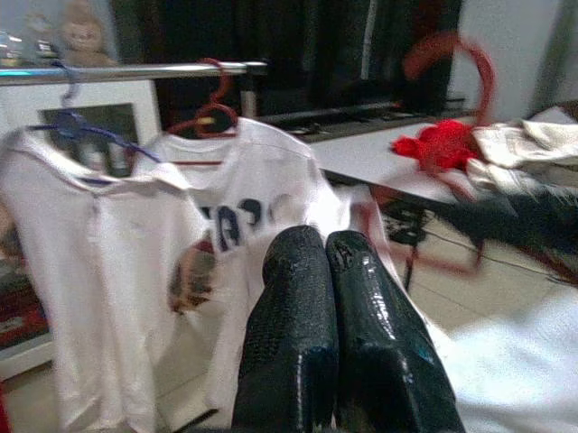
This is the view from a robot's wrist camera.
(1) In the actual world, pixel (193, 262) is how far from pixel (342, 332)? (in m)
Solution: 0.538
(2) In the actual world, pixel (52, 186) is how far from pixel (378, 311)? (in m)
Solution: 0.619
(3) In the actual world, pixel (62, 169) is how far from pixel (251, 172)? (in m)
Solution: 0.297
(4) Can you tell how far pixel (163, 298) is from the camera? (in m)
Solution: 0.612
(5) Which is the more distant of pixel (342, 332) and pixel (193, 262)?
Solution: pixel (193, 262)
